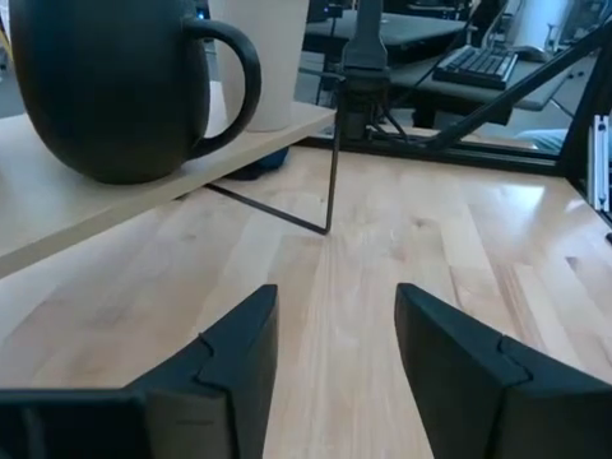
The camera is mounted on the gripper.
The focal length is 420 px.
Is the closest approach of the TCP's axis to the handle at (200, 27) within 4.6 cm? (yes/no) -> no
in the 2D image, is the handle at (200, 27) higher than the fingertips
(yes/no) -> yes
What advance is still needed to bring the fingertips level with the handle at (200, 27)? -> 142 mm
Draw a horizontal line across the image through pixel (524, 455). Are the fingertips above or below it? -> above
